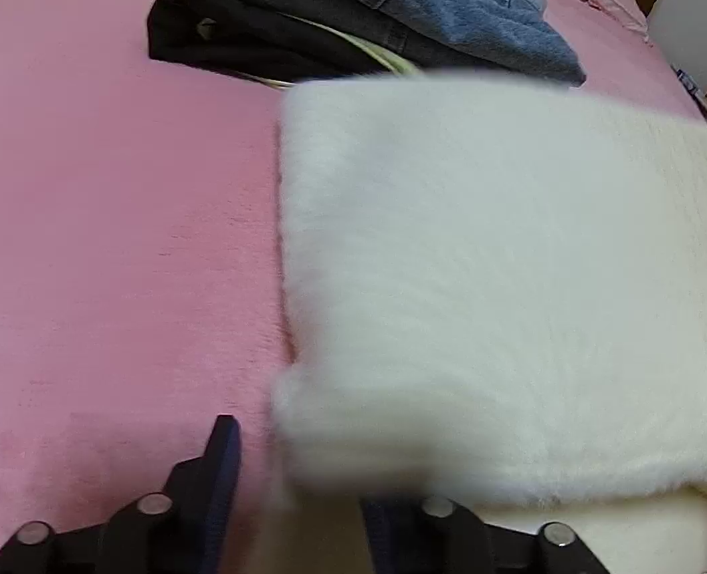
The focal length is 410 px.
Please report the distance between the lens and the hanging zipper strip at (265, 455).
hanging zipper strip not found
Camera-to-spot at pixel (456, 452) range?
113 millimeters
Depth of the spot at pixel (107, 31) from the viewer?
231 millimeters
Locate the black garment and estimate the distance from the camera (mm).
(225, 33), 212 millimeters
